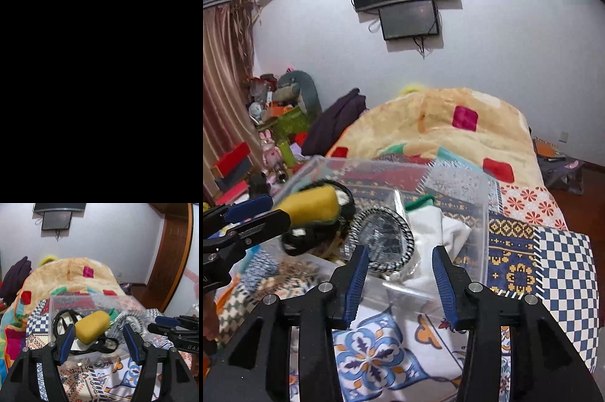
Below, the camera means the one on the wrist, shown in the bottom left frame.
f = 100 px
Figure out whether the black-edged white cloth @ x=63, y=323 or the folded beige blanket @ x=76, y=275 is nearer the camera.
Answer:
the black-edged white cloth
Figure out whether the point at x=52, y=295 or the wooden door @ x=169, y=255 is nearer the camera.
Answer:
the point at x=52, y=295
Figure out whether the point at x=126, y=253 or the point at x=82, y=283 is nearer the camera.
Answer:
the point at x=82, y=283
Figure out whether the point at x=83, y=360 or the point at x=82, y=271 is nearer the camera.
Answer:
the point at x=83, y=360
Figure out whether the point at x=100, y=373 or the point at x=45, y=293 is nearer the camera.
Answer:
the point at x=100, y=373
